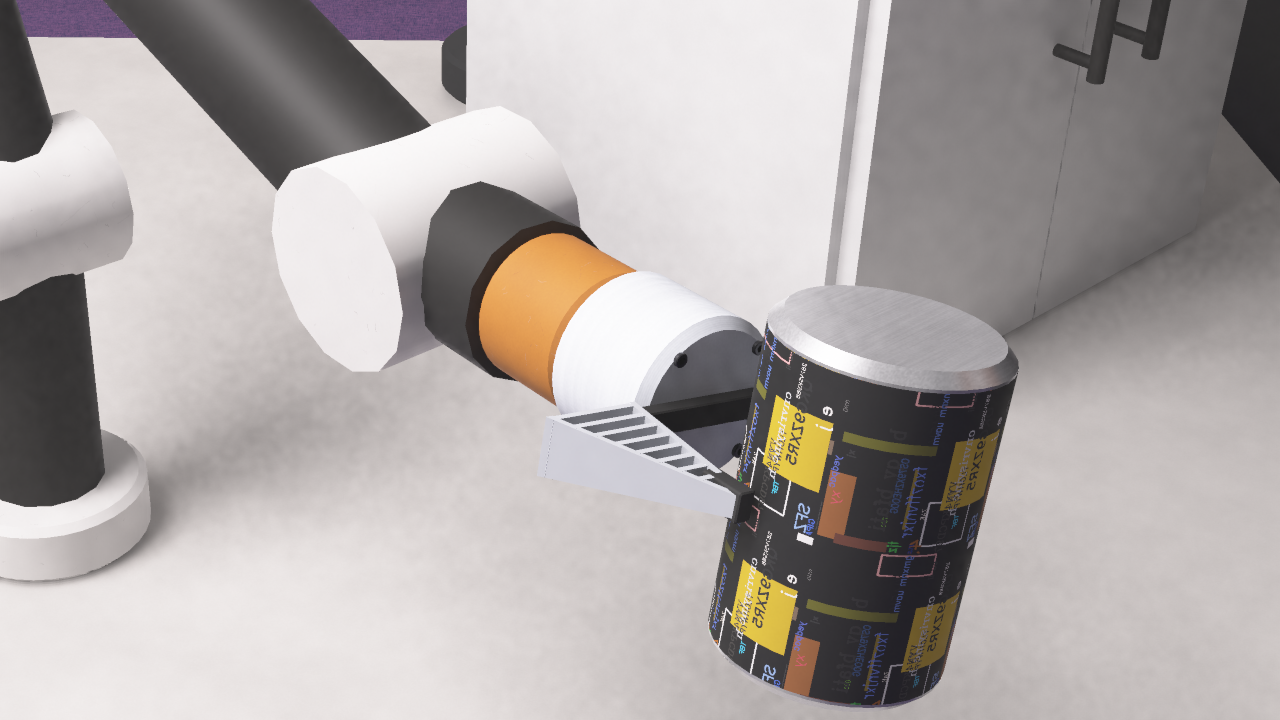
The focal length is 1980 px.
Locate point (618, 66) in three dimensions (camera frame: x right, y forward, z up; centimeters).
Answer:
(-1.3, 121.5, 18.0)

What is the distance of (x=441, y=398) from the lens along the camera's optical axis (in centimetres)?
120.9

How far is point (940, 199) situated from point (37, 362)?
1.717 feet

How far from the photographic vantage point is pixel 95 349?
4.050 feet

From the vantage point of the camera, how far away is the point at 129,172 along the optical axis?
56.73 inches

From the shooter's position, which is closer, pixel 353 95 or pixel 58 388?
pixel 353 95

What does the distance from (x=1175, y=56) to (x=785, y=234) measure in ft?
1.106

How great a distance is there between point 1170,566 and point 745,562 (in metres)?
0.587

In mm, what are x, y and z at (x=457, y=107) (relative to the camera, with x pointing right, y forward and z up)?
(-144, 1567, 200)

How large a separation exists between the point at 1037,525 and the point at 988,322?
7.61 inches

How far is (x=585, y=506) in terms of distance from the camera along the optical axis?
1122 millimetres

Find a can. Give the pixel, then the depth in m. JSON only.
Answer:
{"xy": [860, 495], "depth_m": 0.555}

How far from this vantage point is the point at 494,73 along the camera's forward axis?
1305mm

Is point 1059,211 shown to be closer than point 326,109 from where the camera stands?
No

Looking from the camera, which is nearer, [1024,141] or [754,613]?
[754,613]

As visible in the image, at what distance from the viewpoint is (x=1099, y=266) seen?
1364mm

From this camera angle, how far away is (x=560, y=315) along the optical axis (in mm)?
658

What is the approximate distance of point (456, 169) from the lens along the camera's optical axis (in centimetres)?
72.5
